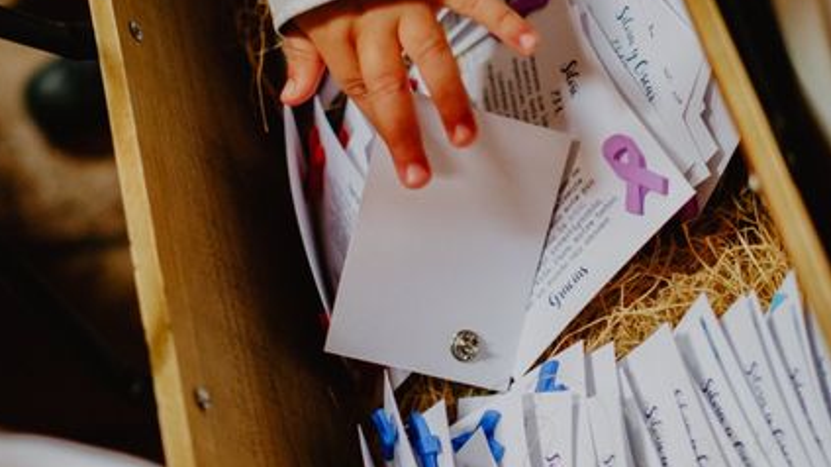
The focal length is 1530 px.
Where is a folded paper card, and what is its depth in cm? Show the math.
Pixel: (449, 254)
Opposite edges: (391, 363), (520, 122)
Apparent span = sqrt((520 - 391)^2 + (363 - 122)^2) = 273 px
Real span ≈ 9.0 cm
Distance from the camera = focal length * real span / apparent span = 1530 * 9.0 / 273 = 50.4 cm
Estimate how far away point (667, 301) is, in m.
0.501
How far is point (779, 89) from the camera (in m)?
0.504
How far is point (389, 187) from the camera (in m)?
0.499
